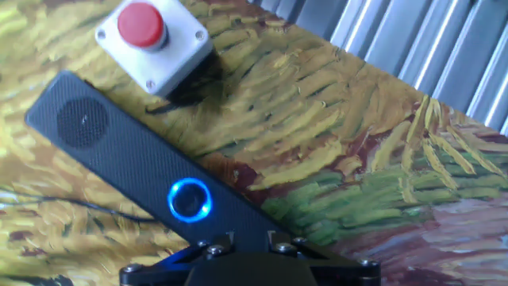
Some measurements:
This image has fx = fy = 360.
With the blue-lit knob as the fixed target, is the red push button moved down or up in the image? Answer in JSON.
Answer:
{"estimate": "down"}
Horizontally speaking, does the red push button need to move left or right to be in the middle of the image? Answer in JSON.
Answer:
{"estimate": "right"}
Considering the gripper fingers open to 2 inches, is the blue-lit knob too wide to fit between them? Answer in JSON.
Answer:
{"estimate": false}
